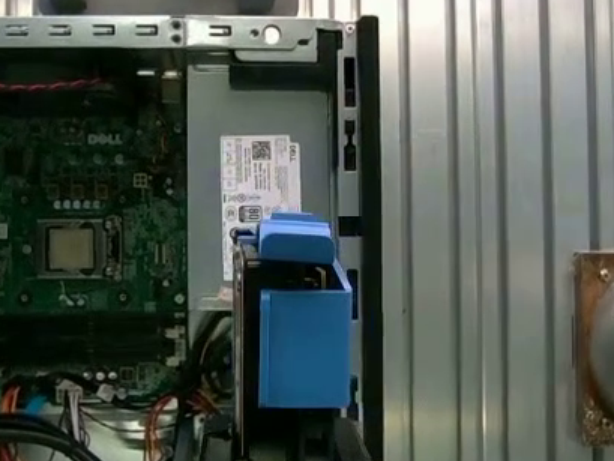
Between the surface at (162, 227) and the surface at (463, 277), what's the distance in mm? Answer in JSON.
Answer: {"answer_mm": 245}
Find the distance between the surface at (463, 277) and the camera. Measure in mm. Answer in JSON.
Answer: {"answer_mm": 499}
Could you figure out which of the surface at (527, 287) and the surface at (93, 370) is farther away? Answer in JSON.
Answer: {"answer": "surface at (527, 287)"}
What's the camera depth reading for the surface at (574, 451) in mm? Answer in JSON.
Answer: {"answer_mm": 519}
